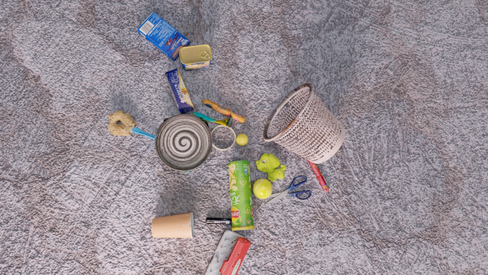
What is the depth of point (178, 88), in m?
1.109
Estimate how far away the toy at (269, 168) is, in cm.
116.5
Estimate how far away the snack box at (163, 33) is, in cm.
116.9
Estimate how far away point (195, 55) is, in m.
1.117
